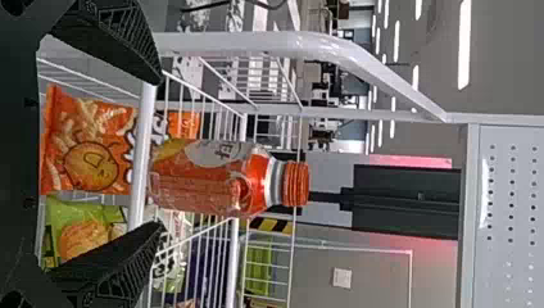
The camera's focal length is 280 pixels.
[request] What is the position of the orange bottle in inches, measured from the camera along the axes x right, y down, z forward?
[reply] -1.7, 0.8, 8.5
